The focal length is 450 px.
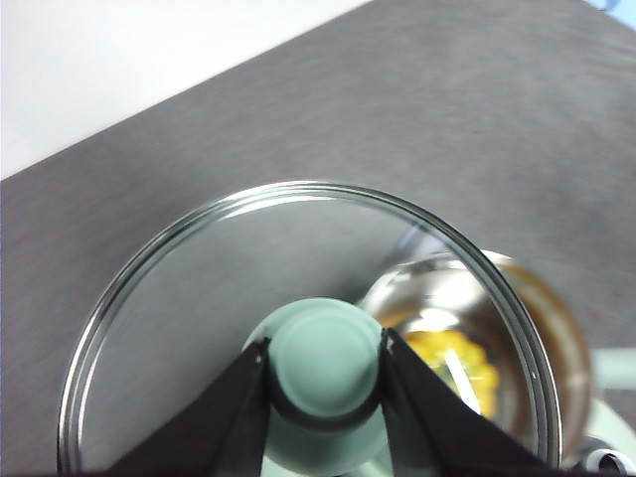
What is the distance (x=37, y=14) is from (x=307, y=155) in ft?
0.965

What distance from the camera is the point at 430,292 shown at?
182mm

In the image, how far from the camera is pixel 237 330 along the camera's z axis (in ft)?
1.434

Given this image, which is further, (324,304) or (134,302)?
(134,302)

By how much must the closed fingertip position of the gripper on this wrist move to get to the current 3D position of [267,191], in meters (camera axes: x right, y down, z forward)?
(-0.023, -0.048, 0.051)

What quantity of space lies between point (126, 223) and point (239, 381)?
1.458 feet

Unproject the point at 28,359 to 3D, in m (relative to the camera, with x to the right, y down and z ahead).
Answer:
(-0.271, 0.110, 0.412)

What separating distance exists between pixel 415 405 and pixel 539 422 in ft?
0.296

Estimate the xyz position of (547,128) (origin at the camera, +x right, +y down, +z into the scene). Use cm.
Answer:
(28.6, -14.2, 58.6)

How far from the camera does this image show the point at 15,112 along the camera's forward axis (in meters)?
0.462

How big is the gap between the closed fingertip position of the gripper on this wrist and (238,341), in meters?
0.337

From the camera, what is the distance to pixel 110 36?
0.471m

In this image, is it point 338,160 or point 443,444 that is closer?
point 443,444

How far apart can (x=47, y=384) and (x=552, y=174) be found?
0.579 m

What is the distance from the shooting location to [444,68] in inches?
24.93

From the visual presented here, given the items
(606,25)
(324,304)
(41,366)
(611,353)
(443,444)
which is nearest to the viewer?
(443,444)

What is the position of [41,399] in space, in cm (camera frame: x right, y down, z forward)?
(-24.8, 14.1, 39.5)

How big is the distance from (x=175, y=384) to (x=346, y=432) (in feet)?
1.021

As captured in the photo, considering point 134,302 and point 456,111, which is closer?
point 134,302

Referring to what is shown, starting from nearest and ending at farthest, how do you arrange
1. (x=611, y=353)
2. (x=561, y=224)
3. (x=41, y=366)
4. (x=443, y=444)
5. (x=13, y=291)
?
(x=443, y=444), (x=611, y=353), (x=41, y=366), (x=13, y=291), (x=561, y=224)

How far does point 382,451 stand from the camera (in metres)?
0.124

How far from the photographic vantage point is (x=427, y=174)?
53.9 centimetres

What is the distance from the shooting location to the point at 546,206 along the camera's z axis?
0.526 meters

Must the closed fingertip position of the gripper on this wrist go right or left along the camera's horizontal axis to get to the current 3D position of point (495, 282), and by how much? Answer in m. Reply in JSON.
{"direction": "right", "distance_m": 0.062}

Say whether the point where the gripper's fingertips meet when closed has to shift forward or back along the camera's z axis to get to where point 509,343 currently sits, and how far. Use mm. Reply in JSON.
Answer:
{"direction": "forward", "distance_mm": 38}

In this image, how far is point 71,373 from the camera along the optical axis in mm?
144

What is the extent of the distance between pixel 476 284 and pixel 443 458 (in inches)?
4.25
